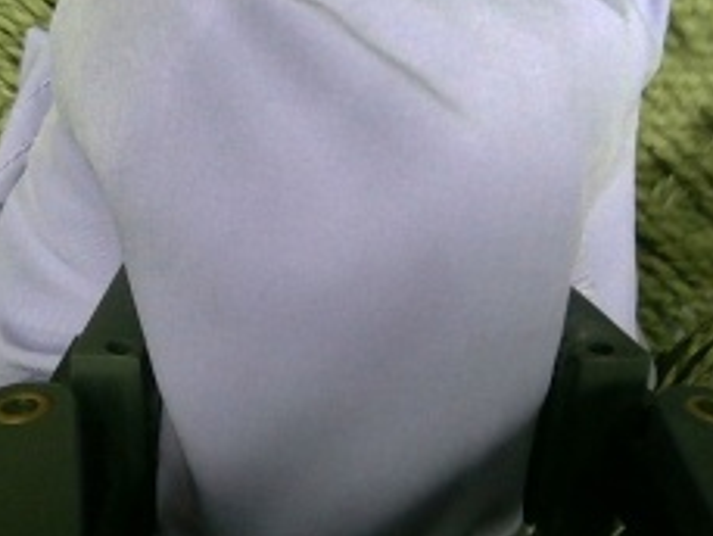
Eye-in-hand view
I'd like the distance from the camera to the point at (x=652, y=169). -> 14.1 cm, roughly.
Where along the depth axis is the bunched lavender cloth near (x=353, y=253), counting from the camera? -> Around 7.1 cm.
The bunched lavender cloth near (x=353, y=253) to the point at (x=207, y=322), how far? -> About 1.8 cm apart.
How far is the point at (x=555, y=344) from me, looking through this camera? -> Close to 8.0 cm.
